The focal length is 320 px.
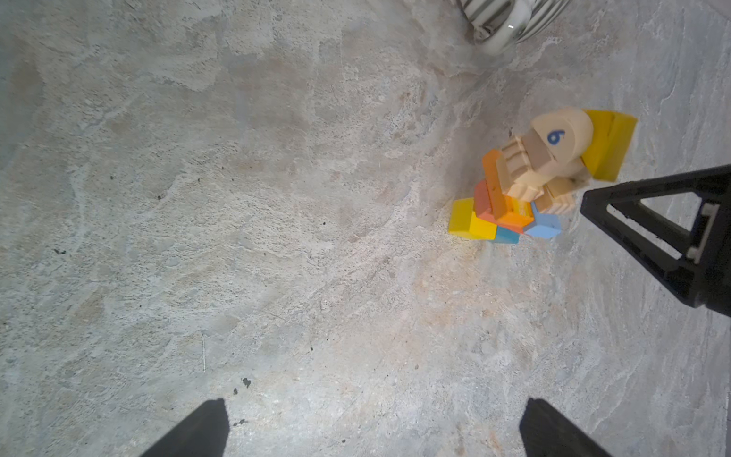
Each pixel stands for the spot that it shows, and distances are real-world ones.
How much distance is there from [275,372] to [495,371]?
21.6 centimetres

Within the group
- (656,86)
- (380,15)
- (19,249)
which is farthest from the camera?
(656,86)

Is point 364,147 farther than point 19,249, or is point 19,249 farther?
point 364,147

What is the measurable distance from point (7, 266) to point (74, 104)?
94 millimetres

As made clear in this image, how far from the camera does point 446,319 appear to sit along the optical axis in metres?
0.294

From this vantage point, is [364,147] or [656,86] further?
[656,86]

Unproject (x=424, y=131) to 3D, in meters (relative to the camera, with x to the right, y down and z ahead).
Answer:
(0.054, -0.081, 0.288)

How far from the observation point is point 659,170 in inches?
16.98

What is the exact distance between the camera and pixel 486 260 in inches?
12.30

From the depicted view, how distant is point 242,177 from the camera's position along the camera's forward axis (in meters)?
0.230

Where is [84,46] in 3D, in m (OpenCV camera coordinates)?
(-0.169, -0.103, 0.199)

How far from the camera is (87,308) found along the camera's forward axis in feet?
0.644

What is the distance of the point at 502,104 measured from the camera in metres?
0.324

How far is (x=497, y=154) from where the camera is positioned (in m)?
0.253

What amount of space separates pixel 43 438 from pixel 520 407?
384 mm

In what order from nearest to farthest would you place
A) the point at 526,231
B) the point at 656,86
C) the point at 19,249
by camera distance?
the point at 19,249
the point at 526,231
the point at 656,86

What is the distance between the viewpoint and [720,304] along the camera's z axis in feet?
0.483

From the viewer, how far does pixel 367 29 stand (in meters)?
0.269

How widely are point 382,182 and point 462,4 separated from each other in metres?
0.171

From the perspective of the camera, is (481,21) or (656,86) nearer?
(481,21)

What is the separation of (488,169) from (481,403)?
0.214 meters

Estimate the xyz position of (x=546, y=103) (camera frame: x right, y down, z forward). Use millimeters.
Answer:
(201, -129, 348)

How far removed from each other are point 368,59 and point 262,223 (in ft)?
0.506
